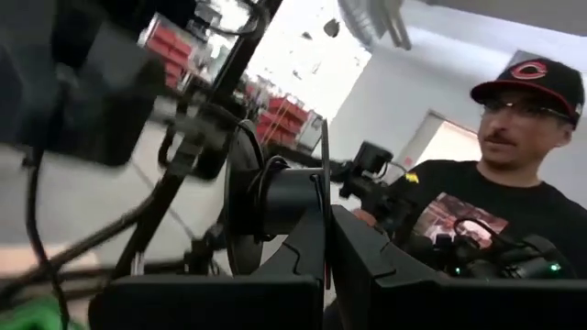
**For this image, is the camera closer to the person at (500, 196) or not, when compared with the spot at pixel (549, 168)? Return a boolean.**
True

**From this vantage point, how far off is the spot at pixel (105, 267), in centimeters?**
70.0 cm.

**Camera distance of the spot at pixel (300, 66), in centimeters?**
471.5 cm.

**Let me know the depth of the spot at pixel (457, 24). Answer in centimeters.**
328.4 cm.

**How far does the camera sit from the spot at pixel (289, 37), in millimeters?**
4763 mm.

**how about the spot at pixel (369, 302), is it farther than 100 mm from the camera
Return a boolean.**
False

